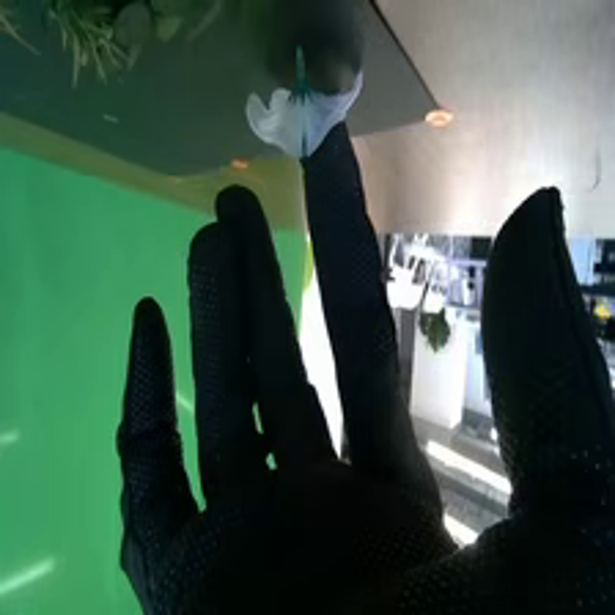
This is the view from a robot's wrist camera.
**Question:** Determine whether the spot at pixel 347,28 is located at a distance greater than 200 millimetres from the camera.
[A] Yes
[B] No
**Answer:** B

